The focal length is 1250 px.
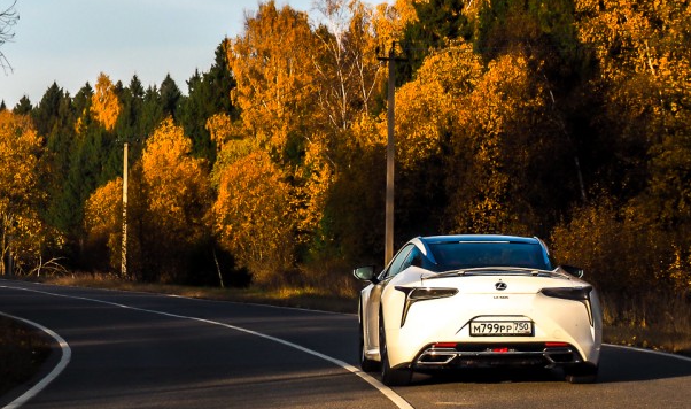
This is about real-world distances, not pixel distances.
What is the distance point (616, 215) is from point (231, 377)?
82.2ft

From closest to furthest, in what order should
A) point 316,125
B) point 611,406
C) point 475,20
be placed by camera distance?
point 611,406 < point 475,20 < point 316,125

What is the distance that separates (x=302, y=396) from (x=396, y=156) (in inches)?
1275

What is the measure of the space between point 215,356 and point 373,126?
30.7 metres

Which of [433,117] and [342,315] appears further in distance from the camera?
[433,117]

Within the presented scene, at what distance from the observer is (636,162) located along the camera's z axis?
1466 inches

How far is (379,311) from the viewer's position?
511 inches

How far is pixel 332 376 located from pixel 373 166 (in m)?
31.3

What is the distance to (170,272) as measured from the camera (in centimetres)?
5703

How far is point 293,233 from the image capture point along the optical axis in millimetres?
69199

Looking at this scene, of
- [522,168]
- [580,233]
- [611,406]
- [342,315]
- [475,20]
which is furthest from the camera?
[475,20]

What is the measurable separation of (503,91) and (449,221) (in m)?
5.28

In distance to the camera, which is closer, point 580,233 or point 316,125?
point 580,233

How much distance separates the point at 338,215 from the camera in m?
45.7

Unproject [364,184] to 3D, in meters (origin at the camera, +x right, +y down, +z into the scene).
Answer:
(0.68, -0.72, 44.78)

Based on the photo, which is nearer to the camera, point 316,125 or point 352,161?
point 352,161

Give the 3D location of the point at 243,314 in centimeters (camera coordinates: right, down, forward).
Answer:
(-225, 244, 2790)

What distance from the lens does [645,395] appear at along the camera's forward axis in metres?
11.6

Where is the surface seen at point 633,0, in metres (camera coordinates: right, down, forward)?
(8.64, -6.13, 37.25)

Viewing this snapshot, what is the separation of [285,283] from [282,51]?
21.6 metres

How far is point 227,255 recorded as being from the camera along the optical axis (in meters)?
62.3

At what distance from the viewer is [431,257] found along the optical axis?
12.8m

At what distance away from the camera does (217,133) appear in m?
74.2
